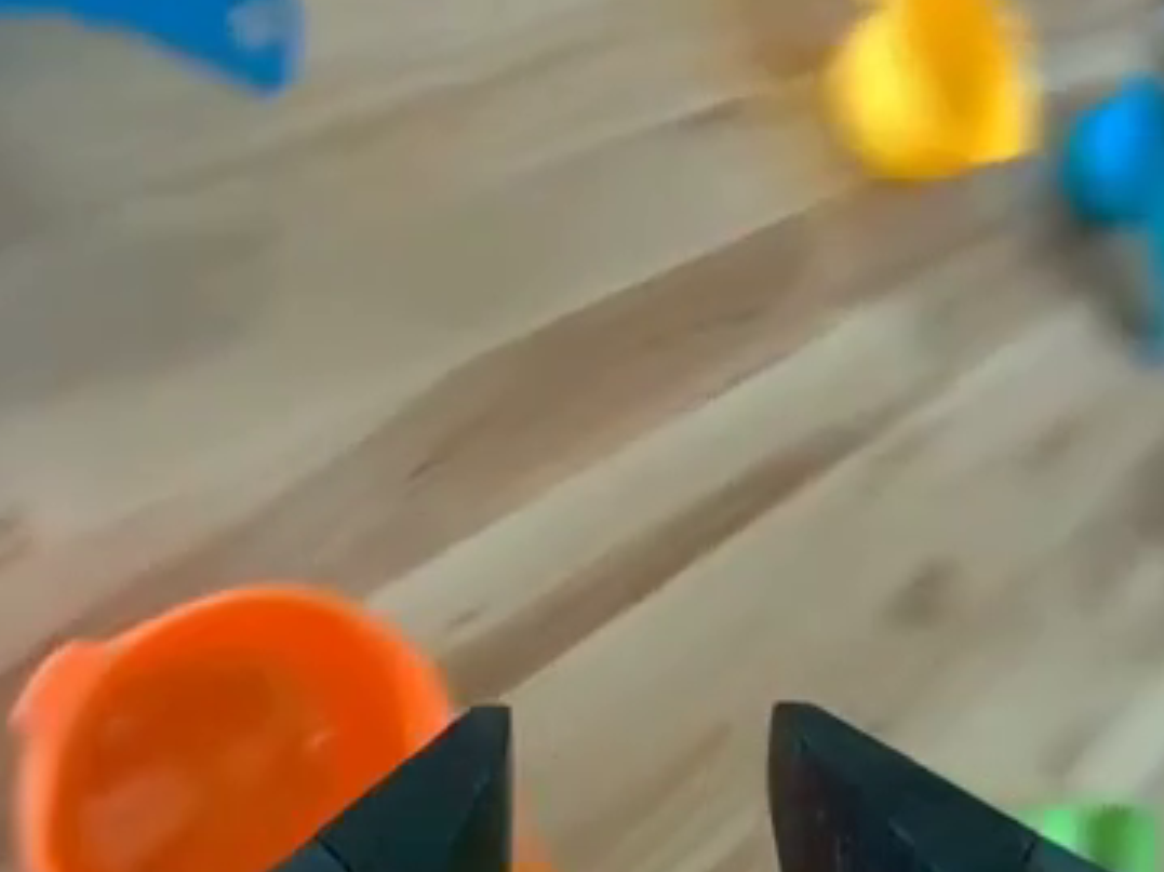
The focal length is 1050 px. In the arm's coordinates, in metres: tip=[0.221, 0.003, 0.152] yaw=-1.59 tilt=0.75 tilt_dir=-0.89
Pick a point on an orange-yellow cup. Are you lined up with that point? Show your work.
Orange-yellow cup: at (209, 727)
Where the gripper would land if lowered vertically: (197, 716)
Offset right in the picture: about 0.003 m
Offset up in the picture: about -0.003 m
Picture right, in the arm's axes = (cos(yaw), sin(yaw)) = (cos(-1.59), sin(-1.59)) = (-0.019, -1.000)
Picture up, in the arm's axes = (-sin(yaw), cos(yaw)) = (1.000, -0.019)
Move = offset right * picture right + offset up * picture up = 0.003 * (-0.019, -1.000) + (-0.003) * (1.000, -0.019) = (-0.003, -0.003) m
Target = tip + move = (0.221, 0.003) + (-0.003, -0.003) = (0.218, 0.000) m
Distance to move = sqrt((-0.003)^2 + (-0.003)^2) = 0.004 m
Lined up (within 0.02 m)? 0.004 < 0.02, so yes
